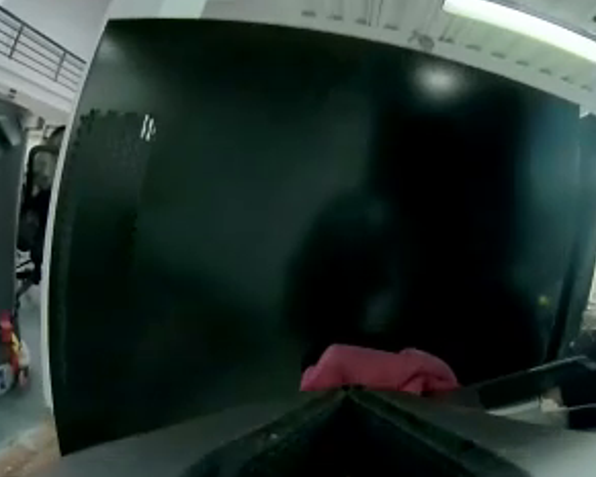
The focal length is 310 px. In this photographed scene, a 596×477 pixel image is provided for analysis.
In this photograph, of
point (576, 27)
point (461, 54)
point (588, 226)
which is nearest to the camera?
point (588, 226)

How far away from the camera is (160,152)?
0.186 metres

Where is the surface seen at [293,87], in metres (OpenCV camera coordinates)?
(-0.004, -0.093, 0.178)

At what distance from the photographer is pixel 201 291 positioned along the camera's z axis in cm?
18.7

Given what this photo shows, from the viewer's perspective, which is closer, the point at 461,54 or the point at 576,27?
the point at 576,27

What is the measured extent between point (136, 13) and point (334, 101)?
112.4 cm

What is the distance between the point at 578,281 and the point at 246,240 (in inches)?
9.25

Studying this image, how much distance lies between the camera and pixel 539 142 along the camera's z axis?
16.8 cm

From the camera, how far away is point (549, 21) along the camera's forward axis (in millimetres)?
1263

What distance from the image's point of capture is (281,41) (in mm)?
177

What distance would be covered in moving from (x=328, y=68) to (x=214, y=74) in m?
0.072

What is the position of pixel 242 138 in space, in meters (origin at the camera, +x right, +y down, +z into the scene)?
(-0.034, -0.060, 0.182)

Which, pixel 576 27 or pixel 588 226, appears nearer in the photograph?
pixel 588 226

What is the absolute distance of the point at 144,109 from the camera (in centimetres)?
18.6

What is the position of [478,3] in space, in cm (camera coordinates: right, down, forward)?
(101.8, -140.8, 136.3)

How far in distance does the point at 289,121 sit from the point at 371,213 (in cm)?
7.4

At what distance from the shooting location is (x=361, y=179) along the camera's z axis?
178 millimetres

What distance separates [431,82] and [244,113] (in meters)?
0.118

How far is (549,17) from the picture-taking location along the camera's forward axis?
1.260m

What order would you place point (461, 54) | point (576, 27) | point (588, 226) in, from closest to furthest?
point (588, 226), point (576, 27), point (461, 54)

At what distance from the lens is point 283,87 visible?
179 millimetres

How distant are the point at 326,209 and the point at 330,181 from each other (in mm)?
17

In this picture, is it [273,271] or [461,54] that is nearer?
[273,271]
